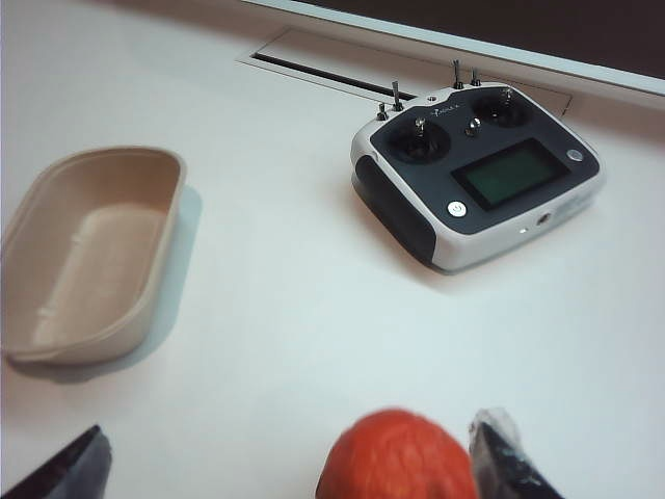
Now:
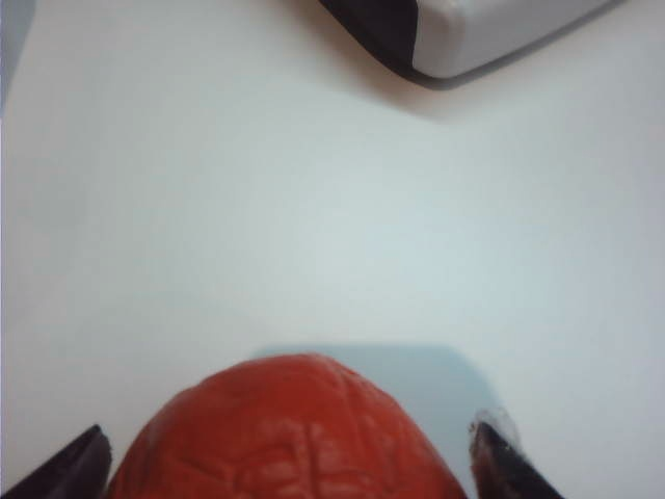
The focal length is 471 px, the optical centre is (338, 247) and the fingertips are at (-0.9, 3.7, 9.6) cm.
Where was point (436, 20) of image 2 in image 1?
[446, 244]
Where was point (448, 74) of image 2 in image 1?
[452, 268]
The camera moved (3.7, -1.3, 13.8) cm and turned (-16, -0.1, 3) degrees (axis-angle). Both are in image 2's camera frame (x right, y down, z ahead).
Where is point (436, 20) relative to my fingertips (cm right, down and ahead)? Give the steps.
Same point in image 1: (446, 244)
Lens distortion: small
Corrected for the turn = (446, 244) rotated by (16, 0.1, -3) degrees = (448, 103)
Parallax in y = 103 - 20 = 83 px
Pixels from centre = 103 - 247 = -144 px
Depth = (focal length · move down - pixels from centre · move ahead) / parallax = (471 · (-1.3) - (-144) · 13.8) / 83 = (-612.3 - (-1987.2)) / 83 = 1374.9 / 83 = 16.6 cm
Right of the camera = (x - centre x) · depth / focal length = (436 - 338) · 16.6 / 471 = 3.5 cm
Down from the camera = (y - centre y) · depth / focal length = (20 - 247) · 16.6 / 471 = -8.0 cm
From the fingertips = (right, down, depth) - fingertips = (3.5, -8.0, 16.6) - (-0.9, 3.7, 9.6) = (4.4, -11.7, 7.0) cm
Between the fingers? no
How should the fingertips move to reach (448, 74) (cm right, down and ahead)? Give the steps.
Same point in image 1: (452, 268)
Lens distortion: small
Corrected for the turn = (452, 268) rotated by (16, 0.1, -3) degrees = (454, 128)
Parallax in y = 128 - 74 = 54 px
Pixels from centre = 128 - 247 = -119 px
Depth = (focal length · move down - pixels from centre · move ahead) / parallax = (471 · (-1.3) - (-119) · 13.8) / 54 = (-612.3 - (-1642.2)) / 54 = 1029.9 / 54 = 19.1 cm
Right of the camera = (x - centre x) · depth / focal length = (448 - 338) · 19.1 / 471 = 4.5 cm
Down from the camera = (y - centre y) · depth / focal length = (74 - 247) · 19.1 / 471 = -7.0 cm
From the fingertips = (right, down, depth) - fingertips = (4.5, -7.0, 19.1) - (-0.9, 3.7, 9.6) = (5.4, -10.7, 9.5) cm
Between the fingers? no
